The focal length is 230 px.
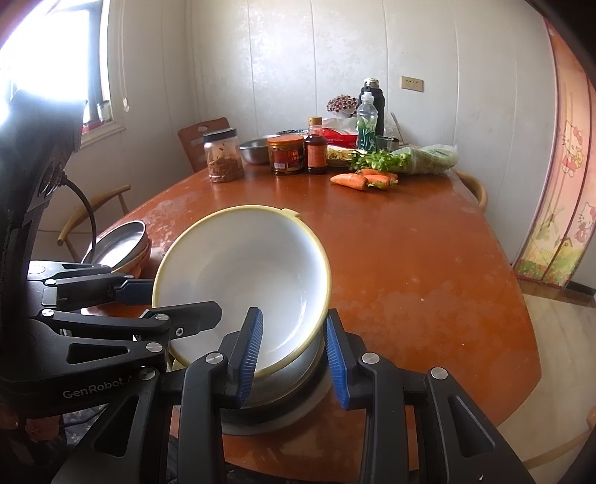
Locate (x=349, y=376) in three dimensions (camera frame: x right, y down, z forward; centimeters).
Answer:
(1.9, 4.2, 7.0)

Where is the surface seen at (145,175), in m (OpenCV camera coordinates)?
(-0.882, -0.468, 1.098)

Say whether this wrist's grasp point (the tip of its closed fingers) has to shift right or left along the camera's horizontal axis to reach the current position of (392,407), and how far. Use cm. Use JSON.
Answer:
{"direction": "right", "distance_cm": 2.7}

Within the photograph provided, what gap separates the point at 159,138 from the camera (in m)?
1.110

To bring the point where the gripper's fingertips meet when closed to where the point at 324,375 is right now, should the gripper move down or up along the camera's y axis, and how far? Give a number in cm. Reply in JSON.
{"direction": "down", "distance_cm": 4.2}

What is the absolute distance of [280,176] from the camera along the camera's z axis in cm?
57.7

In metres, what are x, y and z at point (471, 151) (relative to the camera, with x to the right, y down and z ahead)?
(0.992, -0.578, 0.898)

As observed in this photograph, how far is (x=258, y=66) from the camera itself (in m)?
1.024

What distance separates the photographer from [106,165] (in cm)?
82.7

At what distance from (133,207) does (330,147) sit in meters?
1.112

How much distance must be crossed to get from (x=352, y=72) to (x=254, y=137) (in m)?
0.749

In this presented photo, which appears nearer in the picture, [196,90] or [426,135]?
[426,135]

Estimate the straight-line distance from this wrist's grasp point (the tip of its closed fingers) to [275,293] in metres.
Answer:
0.037

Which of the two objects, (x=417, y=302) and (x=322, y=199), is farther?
(x=322, y=199)

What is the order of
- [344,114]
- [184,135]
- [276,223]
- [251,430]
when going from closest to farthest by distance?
1. [251,430]
2. [276,223]
3. [344,114]
4. [184,135]

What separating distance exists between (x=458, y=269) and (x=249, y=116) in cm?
143.9

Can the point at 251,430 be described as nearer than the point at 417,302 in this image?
Yes

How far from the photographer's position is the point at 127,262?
0.807 feet

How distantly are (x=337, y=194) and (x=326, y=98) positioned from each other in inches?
37.35

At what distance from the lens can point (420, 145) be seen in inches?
40.15

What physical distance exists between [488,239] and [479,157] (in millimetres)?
1035

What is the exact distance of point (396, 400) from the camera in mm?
54

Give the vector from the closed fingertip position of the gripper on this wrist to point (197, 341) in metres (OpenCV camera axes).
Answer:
(-0.065, 0.021, 0.005)

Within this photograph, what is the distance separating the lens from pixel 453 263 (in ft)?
0.910

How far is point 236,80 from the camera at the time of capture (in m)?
1.119

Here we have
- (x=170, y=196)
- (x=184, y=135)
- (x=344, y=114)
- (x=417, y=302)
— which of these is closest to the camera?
(x=417, y=302)

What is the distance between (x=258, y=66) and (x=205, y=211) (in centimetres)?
119.3
